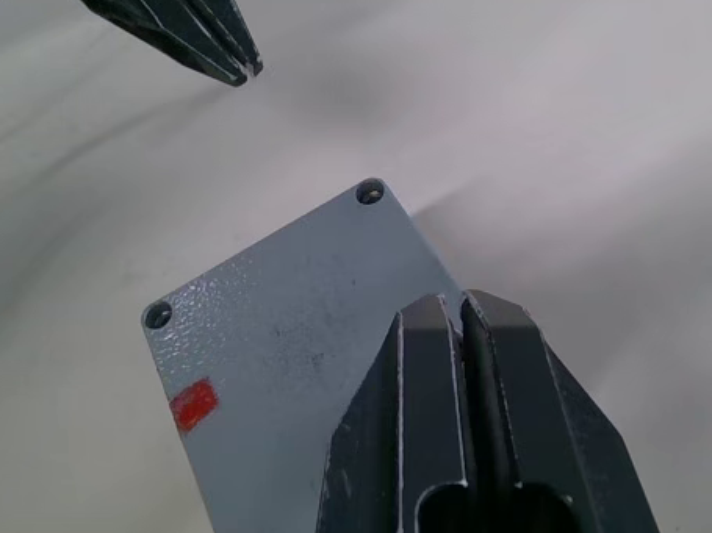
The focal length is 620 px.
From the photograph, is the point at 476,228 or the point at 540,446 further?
the point at 476,228

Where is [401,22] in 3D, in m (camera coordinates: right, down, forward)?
(0.019, -0.102, 0.256)

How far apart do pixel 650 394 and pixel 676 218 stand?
5.8 cm

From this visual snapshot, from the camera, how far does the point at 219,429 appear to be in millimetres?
127

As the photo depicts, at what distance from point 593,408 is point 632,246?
127mm

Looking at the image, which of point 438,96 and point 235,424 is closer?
point 235,424

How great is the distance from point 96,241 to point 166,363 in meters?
0.112

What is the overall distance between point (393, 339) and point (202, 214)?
162 millimetres

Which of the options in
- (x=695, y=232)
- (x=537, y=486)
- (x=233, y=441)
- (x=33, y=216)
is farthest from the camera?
(x=33, y=216)

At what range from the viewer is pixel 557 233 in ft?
0.617

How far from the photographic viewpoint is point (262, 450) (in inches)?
4.82

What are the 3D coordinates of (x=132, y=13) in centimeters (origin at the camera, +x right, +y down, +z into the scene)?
(-4.8, -5.5, 13.8)

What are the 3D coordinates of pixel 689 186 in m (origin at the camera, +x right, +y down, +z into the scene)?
(0.104, -0.025, 0.183)

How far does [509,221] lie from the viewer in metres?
0.195

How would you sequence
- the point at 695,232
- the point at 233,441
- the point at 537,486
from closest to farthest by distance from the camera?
the point at 537,486, the point at 233,441, the point at 695,232

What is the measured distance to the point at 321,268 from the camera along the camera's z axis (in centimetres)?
14.0

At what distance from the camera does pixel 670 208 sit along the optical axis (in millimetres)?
181

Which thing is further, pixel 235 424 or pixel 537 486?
pixel 235 424

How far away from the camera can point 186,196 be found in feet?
0.769

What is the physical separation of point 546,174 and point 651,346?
2.67 inches

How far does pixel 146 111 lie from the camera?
0.877 ft

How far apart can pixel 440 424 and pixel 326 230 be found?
0.087 meters

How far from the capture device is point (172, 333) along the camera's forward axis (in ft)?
0.479
